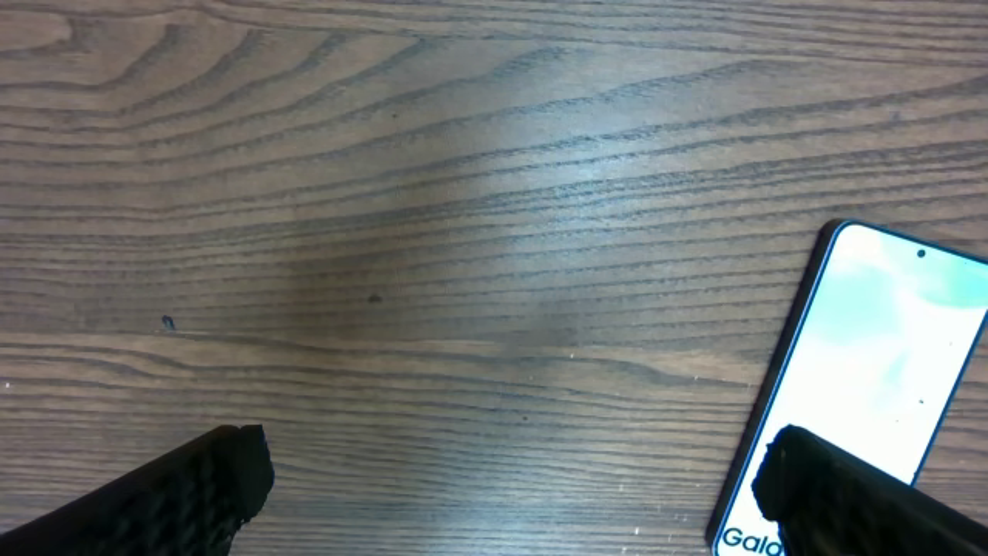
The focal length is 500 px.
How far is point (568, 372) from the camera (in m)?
0.21
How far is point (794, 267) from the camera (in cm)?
20.8
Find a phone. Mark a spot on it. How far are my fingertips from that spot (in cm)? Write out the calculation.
Where the fingertips would meet: at (490, 456), depth ≈ 9.5 cm
Phone: at (883, 329), depth ≈ 20.5 cm
Ahead = object depth − fingertip depth = 20.5 − 9.5 = 11.0 cm
Right of the fingertips ≈ 16.1 cm
Down from the fingertips ≈ -1.3 cm
Straight-line distance = √(ahead² + right² + down²) = √(11.0² + 16.1² + (-1.3)²) = 19.5 cm
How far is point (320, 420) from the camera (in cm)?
21.1
